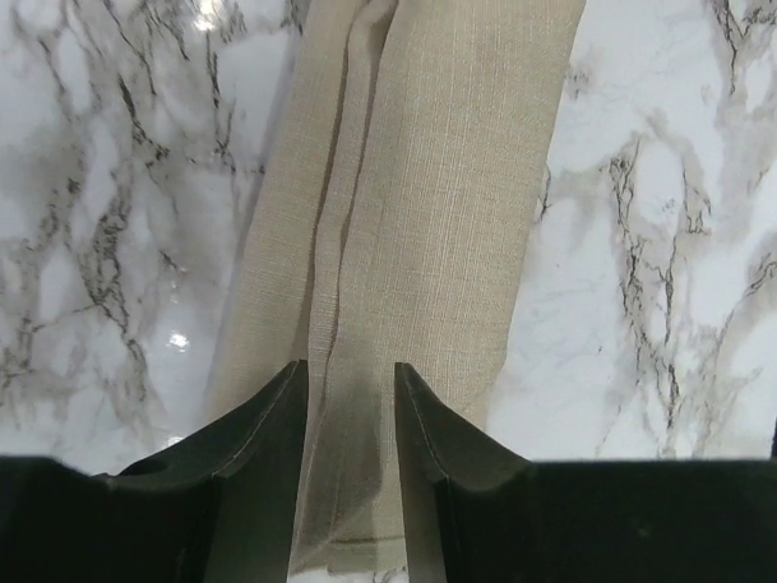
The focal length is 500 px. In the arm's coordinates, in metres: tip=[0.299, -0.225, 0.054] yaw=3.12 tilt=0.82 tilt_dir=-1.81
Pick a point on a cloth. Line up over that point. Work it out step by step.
Cloth: pixel (384, 251)
Going straight down, the gripper lands at: (344, 367)
Error right in the picture ≈ 0.014 m
Error up in the picture ≈ 0.037 m
Picture right, in the arm's axes = (cos(yaw), sin(yaw)) = (cos(3.12), sin(3.12)) = (-1.000, 0.022)
Picture up, in the arm's axes = (-sin(yaw), cos(yaw)) = (-0.022, -1.000)
Move = error right × picture right + error up × picture up = 0.014 × (-1.000, 0.022) + 0.037 × (-0.022, -1.000) = (-0.015, -0.037) m
Goal = tip + move = (0.299, -0.225) + (-0.015, -0.037) = (0.284, -0.262) m
Length of the move = √((-0.015)² + (-0.037)²) = 0.040 m
Lined up already (within 0.02 m)? 0.040 ≥ 0.02, so no
